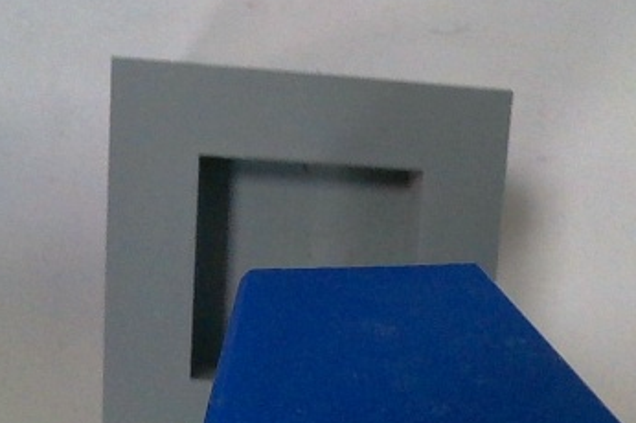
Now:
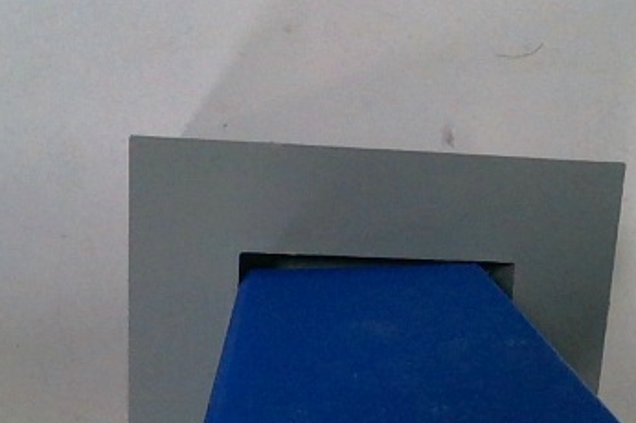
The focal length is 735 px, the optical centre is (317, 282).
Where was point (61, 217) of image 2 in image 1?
[52, 165]
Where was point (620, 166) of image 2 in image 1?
[509, 94]
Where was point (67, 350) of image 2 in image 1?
[54, 282]
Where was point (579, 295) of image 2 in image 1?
[478, 198]
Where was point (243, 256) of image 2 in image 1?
[202, 159]
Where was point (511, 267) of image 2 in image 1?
[421, 175]
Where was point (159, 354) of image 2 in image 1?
[135, 238]
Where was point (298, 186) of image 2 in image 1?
[249, 103]
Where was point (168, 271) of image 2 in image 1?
[143, 169]
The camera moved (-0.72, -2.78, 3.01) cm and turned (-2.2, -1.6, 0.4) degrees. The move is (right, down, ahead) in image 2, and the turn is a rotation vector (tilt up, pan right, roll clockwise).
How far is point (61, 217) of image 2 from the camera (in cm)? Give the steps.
In image 1: (52, 165)
Lens distortion: small
Corrected for the turn = (52, 165) rotated by (2.2, 1.6, -0.4) degrees = (72, 139)
Shift in y = 139 - 217 = -78 px
Pixels from centre = 139 - 282 = -143 px
Depth = (focal length * move down - pixels from centre * move ahead) / shift = (735 * (-2.78) - (-143) * 3.01) / (-78) = (-2043.3 - (-430.43)) / (-78) = -1612.87 / (-78) = 20.7 cm
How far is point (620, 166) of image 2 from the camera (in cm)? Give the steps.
In image 1: (509, 94)
Lens distortion: small
Corrected for the turn = (509, 94) rotated by (2.2, 1.6, -0.4) degrees = (532, 61)
Shift in y = 61 - 166 = -105 px
Pixels from centre = 61 - 282 = -221 px
Depth = (focal length * move down - pixels from centre * move ahead) / shift = (735 * (-2.78) - (-221) * 3.01) / (-105) = (-2043.3 - (-665.21)) / (-105) = -1378.09 / (-105) = 13.1 cm
